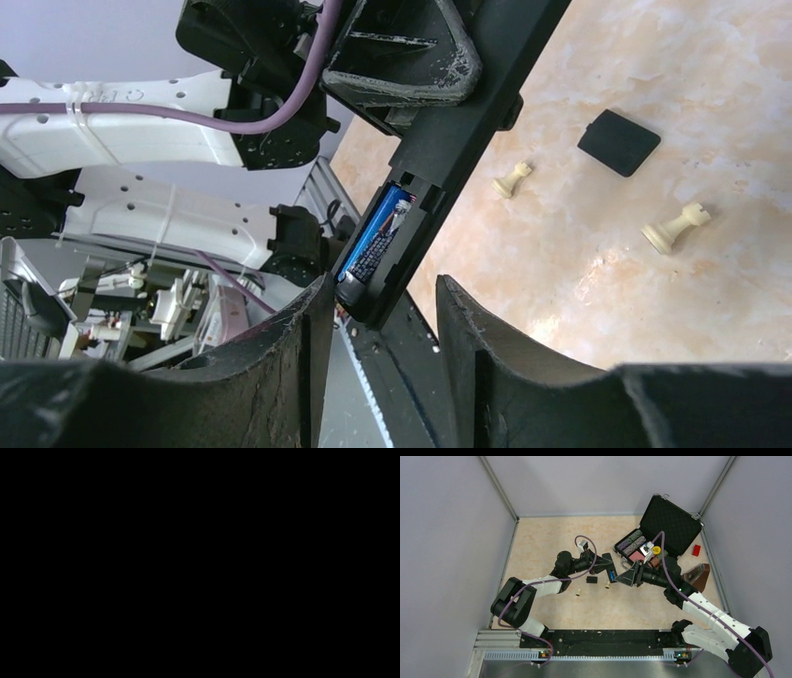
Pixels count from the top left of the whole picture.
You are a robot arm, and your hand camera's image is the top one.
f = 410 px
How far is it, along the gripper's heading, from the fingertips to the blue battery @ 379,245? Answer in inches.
0.4 inches

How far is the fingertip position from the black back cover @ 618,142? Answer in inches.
10.6 inches

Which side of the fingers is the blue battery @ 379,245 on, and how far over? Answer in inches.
Left 0.1 inches

